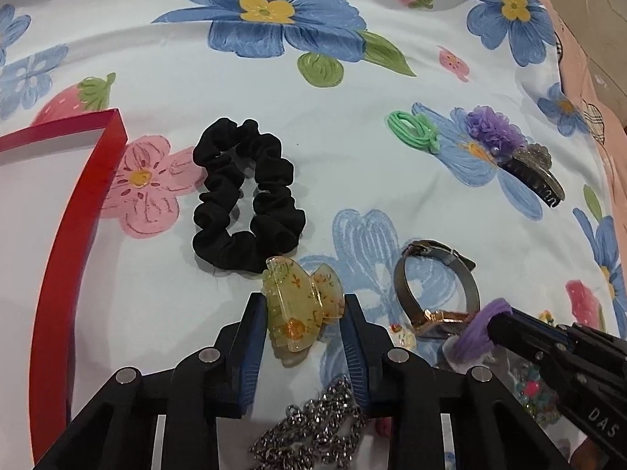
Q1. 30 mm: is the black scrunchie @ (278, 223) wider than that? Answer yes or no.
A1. yes

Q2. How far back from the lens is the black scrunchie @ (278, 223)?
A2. As far as I can tell, the black scrunchie @ (278, 223) is 138 mm from the camera.

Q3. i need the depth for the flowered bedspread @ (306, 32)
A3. The range from the camera to the flowered bedspread @ (306, 32) is 273 mm.

